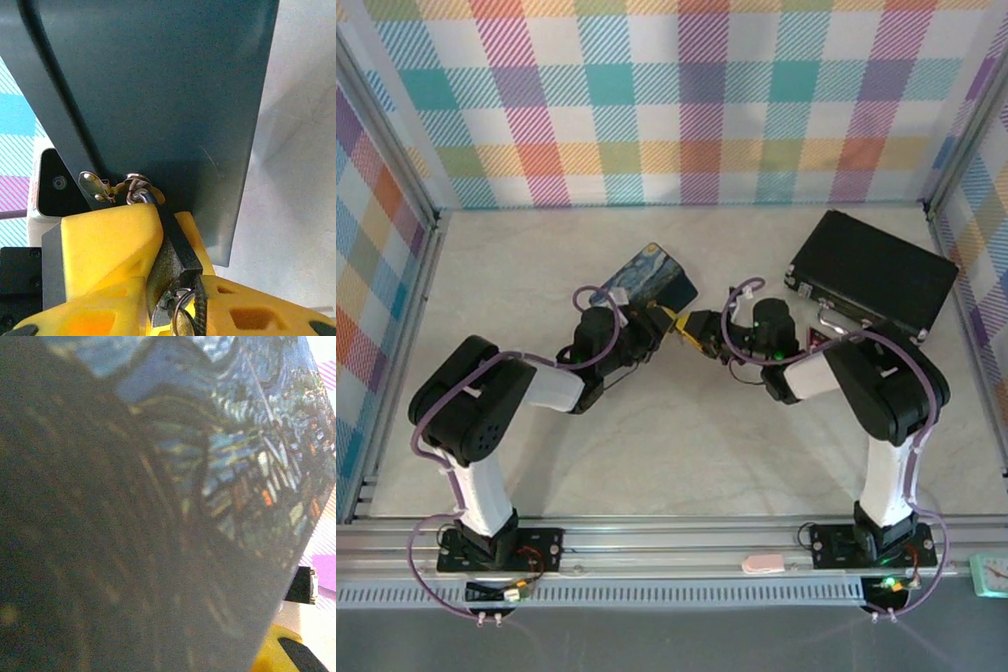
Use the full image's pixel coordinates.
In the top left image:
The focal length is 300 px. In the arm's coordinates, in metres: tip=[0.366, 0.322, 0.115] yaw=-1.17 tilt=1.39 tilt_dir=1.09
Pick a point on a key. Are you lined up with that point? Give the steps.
Key: at (185, 330)
Spot straight below the gripper: (171, 292)
Gap right in the picture ~ 0.006 m
Gap up in the picture ~ -0.011 m
Picture right, in the arm's axes = (cos(yaw), sin(yaw)) = (cos(-1.17), sin(-1.17)) = (0.390, -0.921)
Picture up, in the arm's axes = (-sin(yaw), cos(yaw)) = (0.921, 0.390)
Move = gap right * picture right + gap up * picture up = 0.006 * (0.390, -0.921) + (-0.011) * (0.921, 0.390) = (-0.008, -0.010) m
Target = tip + move = (0.366, 0.322) + (-0.008, -0.010) = (0.358, 0.312) m
Distance to move = sqrt((-0.008)**2 + (-0.010)**2) = 0.013 m
Lined up (within 0.02 m)? 0.013 < 0.02, so yes
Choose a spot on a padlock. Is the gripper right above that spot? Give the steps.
Padlock: at (181, 251)
Spot straight below the gripper: (171, 292)
Gap right in the picture ~ 0.008 m
Gap up in the picture ~ 0.011 m
Picture right, in the arm's axes = (cos(yaw), sin(yaw)) = (cos(-1.17), sin(-1.17)) = (0.390, -0.921)
Picture up, in the arm's axes = (-sin(yaw), cos(yaw)) = (0.921, 0.390)
Move = gap right * picture right + gap up * picture up = 0.008 * (0.390, -0.921) + 0.011 * (0.921, 0.390) = (0.013, -0.003) m
Target = tip + move = (0.366, 0.322) + (0.013, -0.003) = (0.379, 0.319) m
Distance to move = sqrt(0.013**2 + (-0.003)**2) = 0.013 m
Lined up (within 0.02 m)? 0.013 < 0.02, so yes
